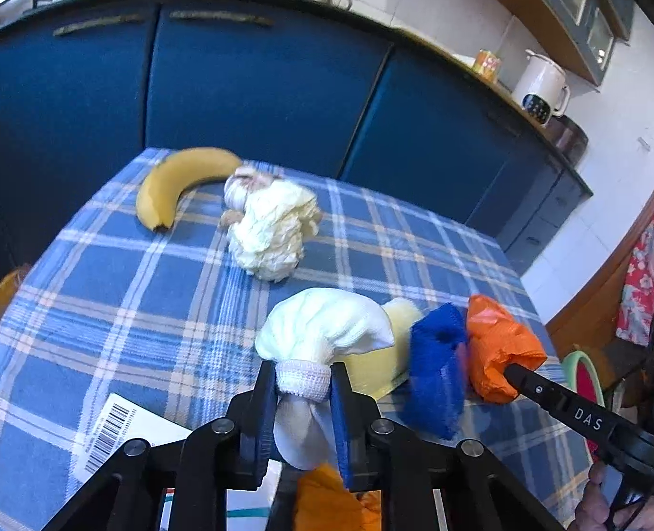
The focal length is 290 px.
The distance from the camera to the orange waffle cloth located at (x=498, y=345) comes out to 7.1 inches.
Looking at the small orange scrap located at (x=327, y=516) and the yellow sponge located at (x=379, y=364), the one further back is the yellow sponge.
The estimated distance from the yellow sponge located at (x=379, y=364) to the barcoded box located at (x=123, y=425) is 5.7 inches.
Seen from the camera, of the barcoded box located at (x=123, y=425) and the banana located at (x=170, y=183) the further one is the banana.
